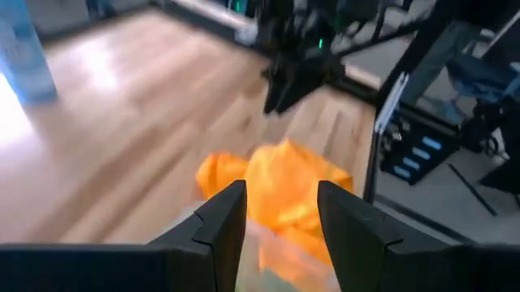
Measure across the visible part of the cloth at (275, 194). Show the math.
Physical size: about 14.5 cm
Edge pixels: (260, 224), (302, 147)
Apparent size = sqrt((302 - 260)^2 + (224 - 147)^2) = 88 px
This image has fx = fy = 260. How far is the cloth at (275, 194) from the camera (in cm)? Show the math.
Distance from the camera = focal length * physical size / apparent size = 260 * 14.5 / 88 = 42.8 cm
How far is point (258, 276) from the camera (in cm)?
35.2
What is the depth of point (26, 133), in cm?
40.9
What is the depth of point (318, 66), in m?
0.370
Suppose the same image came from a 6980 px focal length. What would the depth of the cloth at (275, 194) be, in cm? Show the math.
Distance from the camera = focal length * physical size / apparent size = 6980 * 14.5 / 88 = 1150.1 cm
